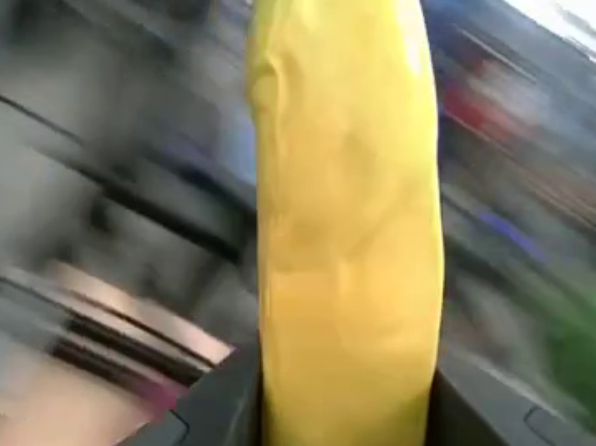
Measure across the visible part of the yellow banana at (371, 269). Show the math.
Actual span ≈ 2.9 cm
Endpoints: (258, 269), (443, 269)
Span in pixels = 443 − 258 = 185 px
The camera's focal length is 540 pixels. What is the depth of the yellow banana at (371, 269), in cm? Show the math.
Distance = focal length × actual span / span in pixels = 540 × 2.9 / 185 = 8.5 cm
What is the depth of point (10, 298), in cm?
75.2
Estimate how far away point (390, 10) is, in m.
0.08
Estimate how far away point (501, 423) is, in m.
0.07
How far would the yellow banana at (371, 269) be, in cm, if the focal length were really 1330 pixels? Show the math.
Distance = focal length × actual span / span in pixels = 1330 × 2.9 / 185 = 20.8 cm
